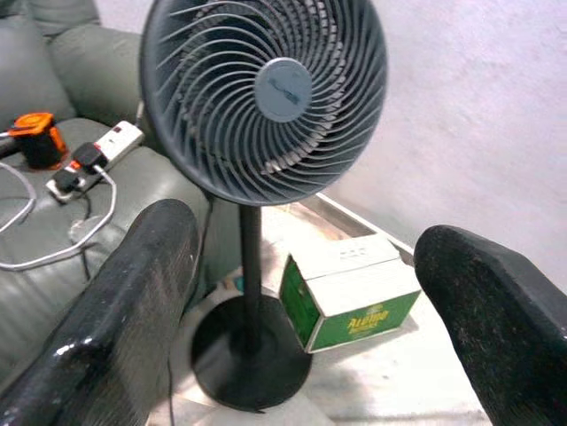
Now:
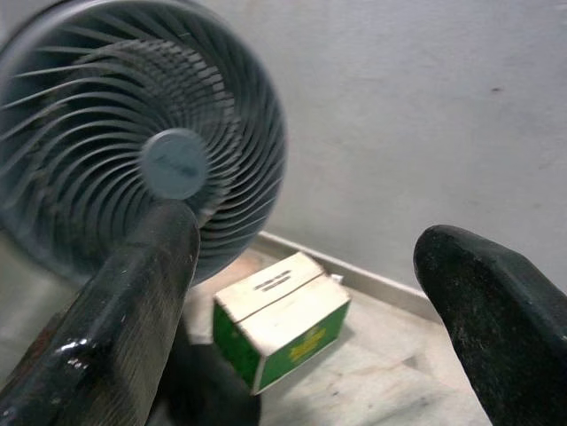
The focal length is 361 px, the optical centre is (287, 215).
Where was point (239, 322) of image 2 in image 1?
[306, 281]
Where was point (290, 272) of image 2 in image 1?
[365, 250]
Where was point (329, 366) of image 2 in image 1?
[385, 351]
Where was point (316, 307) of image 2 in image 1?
[384, 287]
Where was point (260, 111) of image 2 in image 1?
[367, 58]
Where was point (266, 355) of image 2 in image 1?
[325, 315]
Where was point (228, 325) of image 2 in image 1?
[295, 282]
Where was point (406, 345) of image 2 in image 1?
hidden
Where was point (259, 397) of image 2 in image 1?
[311, 356]
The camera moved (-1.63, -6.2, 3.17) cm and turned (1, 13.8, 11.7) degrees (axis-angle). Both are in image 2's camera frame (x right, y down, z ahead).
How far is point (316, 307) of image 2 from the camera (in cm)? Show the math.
In image 1: (384, 287)
Lens distortion: small
Without the rotation = (384, 287) rotated by (-1, -13.8, -11.7) degrees = (308, 279)
Disparity in y = 279 - 307 = -28 px
Pixels from centre = 279 - 215 = 64 px
Depth = (focal length · move down - pixels from centre · move ahead) / disparity = (361 · (-6.2) - 64 · 3.17) / (-28) = (-2238.2 - 202.88) / (-28) = -2441.08 / (-28) = 87.2 cm
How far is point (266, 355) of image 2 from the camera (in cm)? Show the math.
In image 1: (325, 315)
Lens distortion: small
Without the rotation = (325, 315) rotated by (-1, -13.8, -11.7) degrees = (258, 321)
Disparity in y = 321 - 355 = -34 px
Pixels from centre = 321 - 215 = 106 px
Depth = (focal length · move down - pixels from centre · move ahead) / disparity = (361 · (-6.2) - 106 · 3.17) / (-34) = (-2238.2 - 336.02) / (-34) = -2574.22 / (-34) = 75.7 cm
